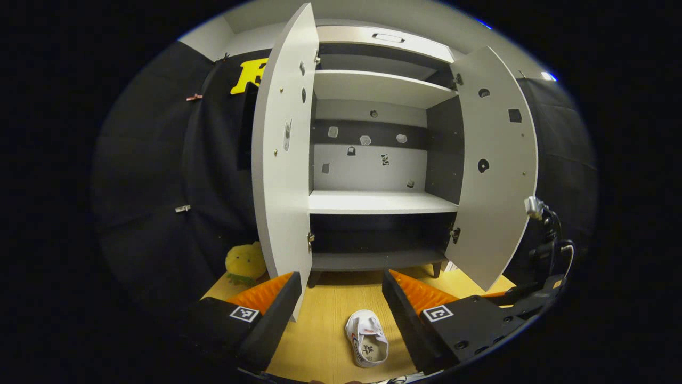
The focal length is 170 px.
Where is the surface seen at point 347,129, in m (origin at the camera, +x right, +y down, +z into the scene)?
(0.028, -0.291, 0.636)

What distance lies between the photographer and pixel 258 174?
0.174 metres

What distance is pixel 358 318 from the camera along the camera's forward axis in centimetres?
32.1

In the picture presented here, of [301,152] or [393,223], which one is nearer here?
[301,152]

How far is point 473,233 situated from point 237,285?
762 mm

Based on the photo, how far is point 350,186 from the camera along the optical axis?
68.9 centimetres

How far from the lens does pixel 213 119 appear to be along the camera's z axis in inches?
25.78

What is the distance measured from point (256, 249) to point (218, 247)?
52.2 centimetres

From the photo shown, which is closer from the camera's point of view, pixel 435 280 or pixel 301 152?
pixel 301 152

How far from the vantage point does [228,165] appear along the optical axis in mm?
735

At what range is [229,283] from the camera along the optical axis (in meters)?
0.424

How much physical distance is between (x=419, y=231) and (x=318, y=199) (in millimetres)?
468

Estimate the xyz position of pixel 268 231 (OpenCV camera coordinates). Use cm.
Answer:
(-8.8, 5.3, 19.0)

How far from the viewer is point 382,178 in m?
0.689

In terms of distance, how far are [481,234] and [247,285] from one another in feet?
2.408

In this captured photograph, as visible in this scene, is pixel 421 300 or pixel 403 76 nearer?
pixel 421 300

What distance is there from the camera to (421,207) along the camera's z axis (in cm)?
43.8
